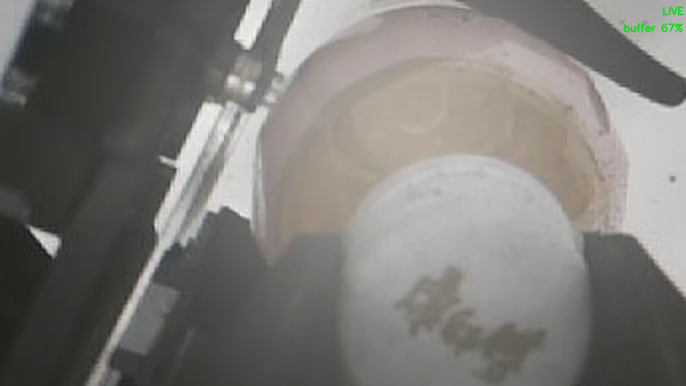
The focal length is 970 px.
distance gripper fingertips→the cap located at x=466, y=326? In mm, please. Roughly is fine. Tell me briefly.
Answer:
roughly 15mm
